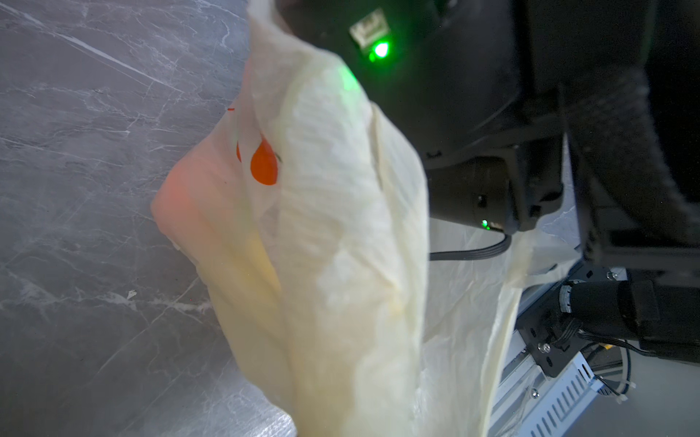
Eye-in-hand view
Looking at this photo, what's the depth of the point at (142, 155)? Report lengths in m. About 0.251 metres.
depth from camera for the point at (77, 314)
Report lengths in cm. About 20.3 centimetres.
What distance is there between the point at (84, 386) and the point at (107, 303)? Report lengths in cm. About 5.8 centimetres.
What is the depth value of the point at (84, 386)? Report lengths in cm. About 19.2 centimetres.
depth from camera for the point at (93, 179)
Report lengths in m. About 0.233 metres.
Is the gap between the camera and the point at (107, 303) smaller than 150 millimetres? No.
